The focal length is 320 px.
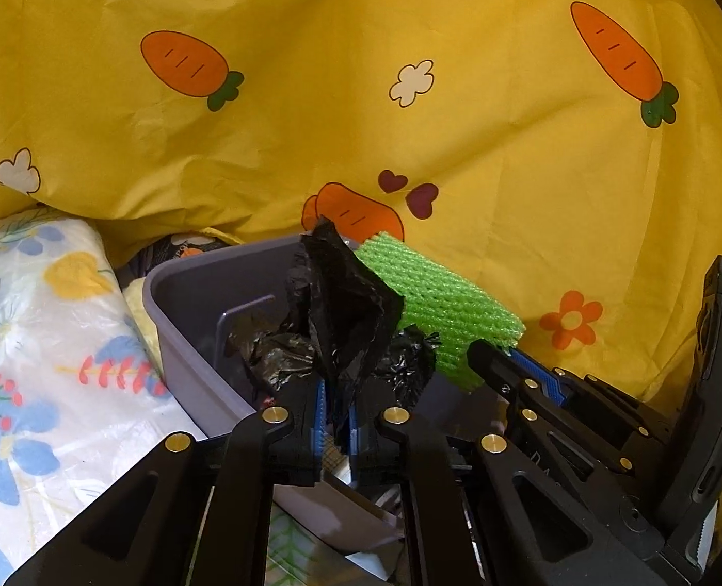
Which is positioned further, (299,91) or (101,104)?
(299,91)

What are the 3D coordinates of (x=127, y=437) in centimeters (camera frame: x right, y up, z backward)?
(-15.0, -9.8, -14.8)

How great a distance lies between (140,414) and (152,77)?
1.274 feet

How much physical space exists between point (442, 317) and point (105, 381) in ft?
0.785

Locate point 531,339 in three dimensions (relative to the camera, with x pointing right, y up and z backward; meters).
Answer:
(0.228, -0.064, -0.374)

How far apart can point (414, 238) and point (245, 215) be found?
28.9 centimetres

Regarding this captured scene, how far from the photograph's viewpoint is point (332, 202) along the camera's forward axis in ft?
1.369

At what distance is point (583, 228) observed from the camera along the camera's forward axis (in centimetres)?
29.2

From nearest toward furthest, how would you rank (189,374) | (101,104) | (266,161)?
(189,374) → (101,104) → (266,161)

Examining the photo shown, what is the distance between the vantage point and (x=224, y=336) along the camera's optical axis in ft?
0.870

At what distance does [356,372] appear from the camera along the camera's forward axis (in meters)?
0.094

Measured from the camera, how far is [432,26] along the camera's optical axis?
0.277 metres

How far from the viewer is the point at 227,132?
397 millimetres

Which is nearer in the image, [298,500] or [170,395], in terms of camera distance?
[298,500]

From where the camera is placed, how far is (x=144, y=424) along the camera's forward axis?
0.526 feet

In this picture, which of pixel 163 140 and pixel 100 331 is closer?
pixel 100 331

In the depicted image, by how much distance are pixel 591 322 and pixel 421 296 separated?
0.953ft

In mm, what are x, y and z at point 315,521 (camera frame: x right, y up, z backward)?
(-23, -129, -141)

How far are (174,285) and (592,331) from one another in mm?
451

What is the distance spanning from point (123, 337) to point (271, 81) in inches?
15.70

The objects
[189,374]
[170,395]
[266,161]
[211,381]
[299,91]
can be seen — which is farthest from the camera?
[266,161]

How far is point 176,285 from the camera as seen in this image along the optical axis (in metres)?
0.194

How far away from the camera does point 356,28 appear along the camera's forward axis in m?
0.323
